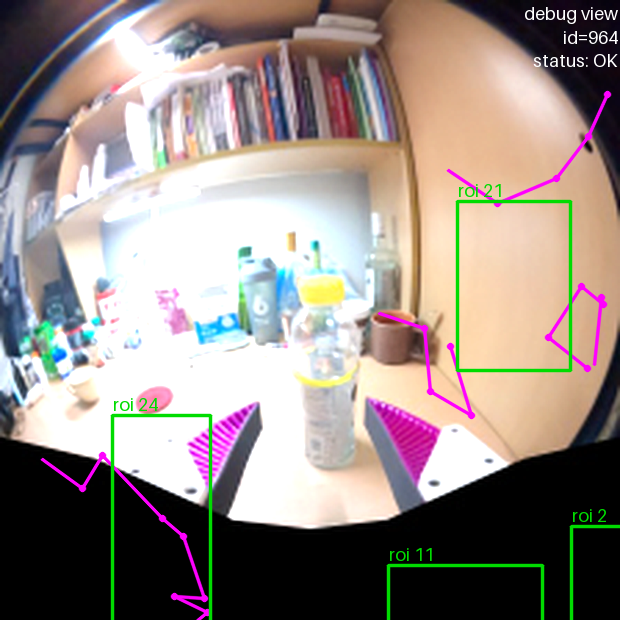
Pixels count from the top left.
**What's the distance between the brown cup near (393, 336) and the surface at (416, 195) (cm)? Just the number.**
31.6

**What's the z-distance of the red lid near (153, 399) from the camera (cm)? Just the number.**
37.7

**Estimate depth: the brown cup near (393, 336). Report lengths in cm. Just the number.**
47.0

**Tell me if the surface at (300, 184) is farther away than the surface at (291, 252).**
Yep.

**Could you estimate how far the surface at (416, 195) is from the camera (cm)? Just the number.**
45.9

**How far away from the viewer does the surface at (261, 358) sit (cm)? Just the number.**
55.7

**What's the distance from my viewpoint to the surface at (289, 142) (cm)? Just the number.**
40.0

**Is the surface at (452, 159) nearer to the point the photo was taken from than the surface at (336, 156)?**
Yep.

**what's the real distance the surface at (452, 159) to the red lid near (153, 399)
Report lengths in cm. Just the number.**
71.5

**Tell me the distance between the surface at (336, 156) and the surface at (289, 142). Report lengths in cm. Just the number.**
13.5

